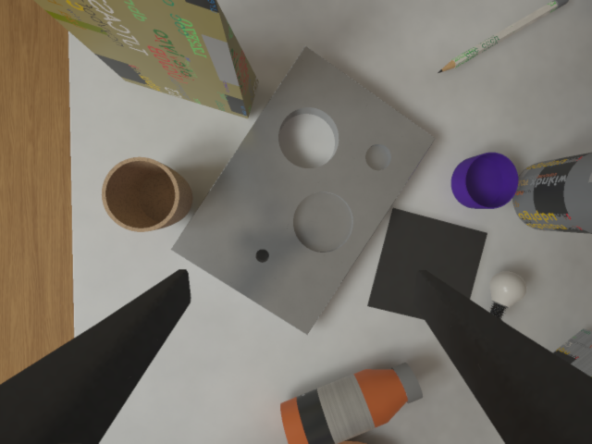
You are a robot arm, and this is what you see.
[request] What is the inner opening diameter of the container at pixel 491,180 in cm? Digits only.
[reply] 4.8
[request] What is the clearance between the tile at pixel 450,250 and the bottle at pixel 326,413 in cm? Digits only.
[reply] 4.1
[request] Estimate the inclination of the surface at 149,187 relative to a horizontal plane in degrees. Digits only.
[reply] 0
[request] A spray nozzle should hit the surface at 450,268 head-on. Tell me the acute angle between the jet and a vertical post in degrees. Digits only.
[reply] 0
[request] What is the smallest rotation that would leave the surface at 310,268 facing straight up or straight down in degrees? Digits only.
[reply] 0
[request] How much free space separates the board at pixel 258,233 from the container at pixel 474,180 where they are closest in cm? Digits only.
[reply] 3.7
